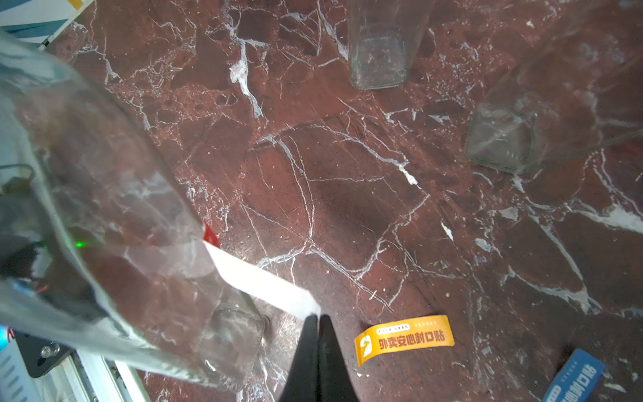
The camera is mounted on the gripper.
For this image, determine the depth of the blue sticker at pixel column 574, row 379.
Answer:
about 16.1 cm
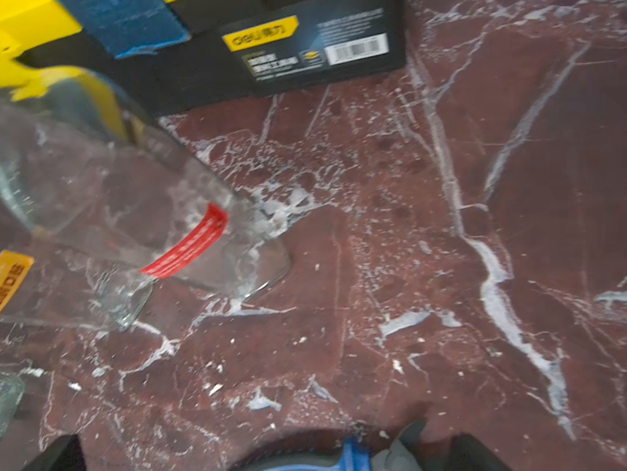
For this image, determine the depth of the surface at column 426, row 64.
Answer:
about 31.7 cm
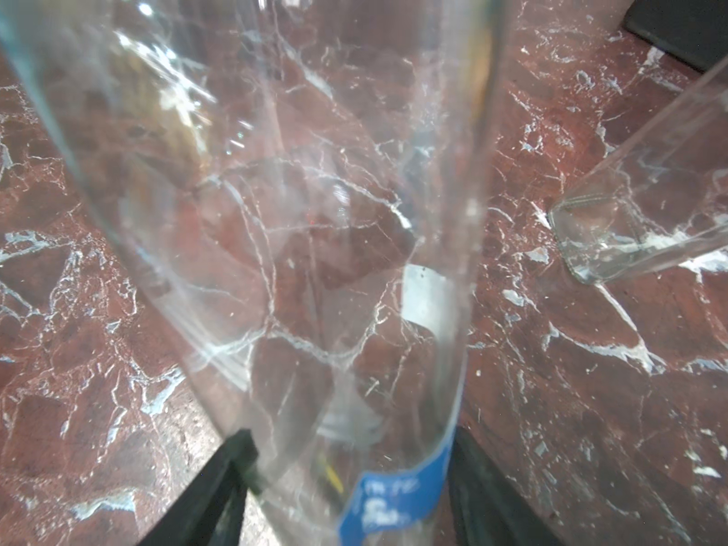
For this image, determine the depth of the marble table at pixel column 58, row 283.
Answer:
about 17.7 cm
